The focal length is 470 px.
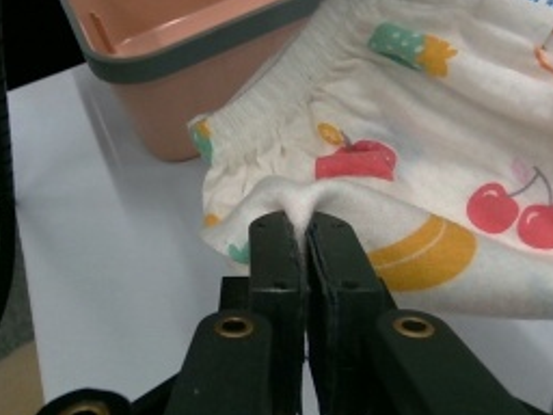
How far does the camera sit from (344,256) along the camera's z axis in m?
0.09

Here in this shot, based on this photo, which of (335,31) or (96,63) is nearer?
(335,31)

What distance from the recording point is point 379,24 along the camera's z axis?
178mm

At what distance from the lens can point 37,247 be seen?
29.4 cm

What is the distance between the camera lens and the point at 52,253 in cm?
28.9

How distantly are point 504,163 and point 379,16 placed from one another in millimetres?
74

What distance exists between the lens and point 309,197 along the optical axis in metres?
0.12

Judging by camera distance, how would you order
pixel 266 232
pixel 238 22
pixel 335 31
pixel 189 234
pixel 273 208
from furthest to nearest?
pixel 189 234
pixel 238 22
pixel 335 31
pixel 273 208
pixel 266 232

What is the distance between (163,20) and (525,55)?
34.5 centimetres

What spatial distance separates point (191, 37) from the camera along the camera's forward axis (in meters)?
0.25

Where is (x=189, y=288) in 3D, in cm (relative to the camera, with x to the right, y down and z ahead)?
(-4.9, 4.5, 25.8)

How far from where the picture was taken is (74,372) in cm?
23.6

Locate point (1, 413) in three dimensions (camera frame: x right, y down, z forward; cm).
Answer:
(-19.7, 14.8, 32.2)

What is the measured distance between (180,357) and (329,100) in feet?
0.48

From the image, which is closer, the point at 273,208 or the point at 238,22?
the point at 273,208

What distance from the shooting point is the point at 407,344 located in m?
0.07

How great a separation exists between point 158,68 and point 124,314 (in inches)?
5.32

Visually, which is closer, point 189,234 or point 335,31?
point 335,31

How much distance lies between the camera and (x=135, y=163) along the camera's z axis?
33.0cm

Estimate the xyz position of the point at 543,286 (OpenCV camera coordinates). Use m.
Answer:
(0.059, 0.018, 0.106)

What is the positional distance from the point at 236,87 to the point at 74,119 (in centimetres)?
16.3

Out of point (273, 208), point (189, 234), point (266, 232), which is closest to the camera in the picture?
point (266, 232)

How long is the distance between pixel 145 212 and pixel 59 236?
5.8cm
